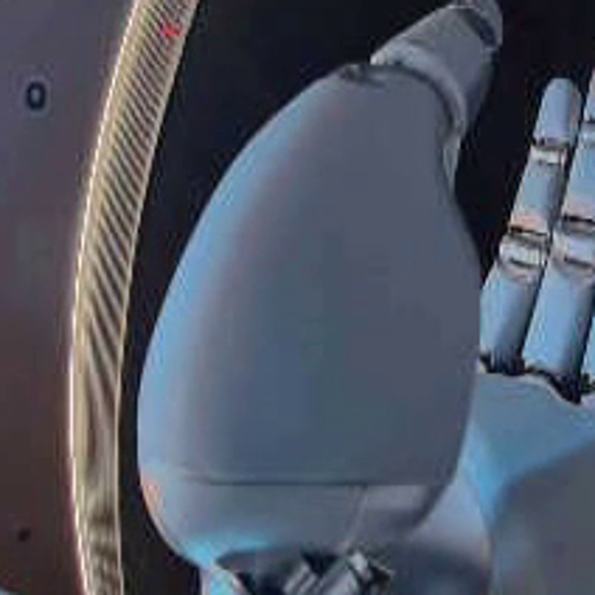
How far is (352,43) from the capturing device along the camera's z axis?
78.2cm

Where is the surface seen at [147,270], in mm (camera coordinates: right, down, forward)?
(-532, -49, 1358)

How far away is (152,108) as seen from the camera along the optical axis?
52.90 inches

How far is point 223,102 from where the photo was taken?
110.5 cm

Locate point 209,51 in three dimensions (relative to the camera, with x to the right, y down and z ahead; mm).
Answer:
(-337, -626, 1189)

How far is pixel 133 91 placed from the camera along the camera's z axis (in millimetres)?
1326

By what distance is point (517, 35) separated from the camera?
0.520m

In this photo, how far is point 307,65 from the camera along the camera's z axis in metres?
0.875

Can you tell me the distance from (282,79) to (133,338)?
88.1 cm

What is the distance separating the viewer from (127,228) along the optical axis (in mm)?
1409

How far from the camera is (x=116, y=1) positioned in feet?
4.098

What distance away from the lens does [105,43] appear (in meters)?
1.277

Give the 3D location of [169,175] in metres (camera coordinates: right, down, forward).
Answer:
(-0.452, -0.305, 1.297)
